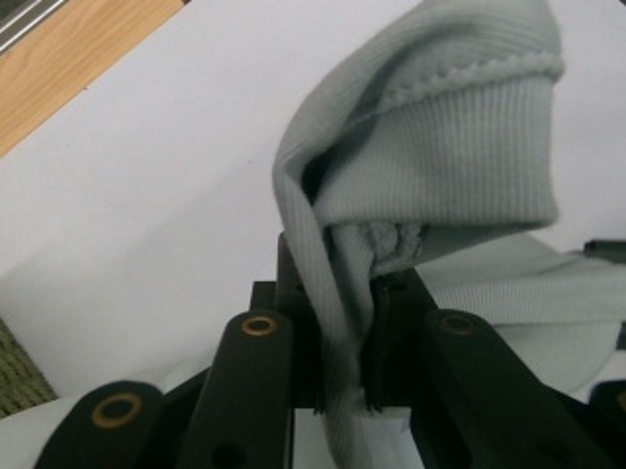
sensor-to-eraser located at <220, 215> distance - Not in view
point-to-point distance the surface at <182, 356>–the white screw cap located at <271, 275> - Can't see any white screw cap
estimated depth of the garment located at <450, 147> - 7.4 centimeters
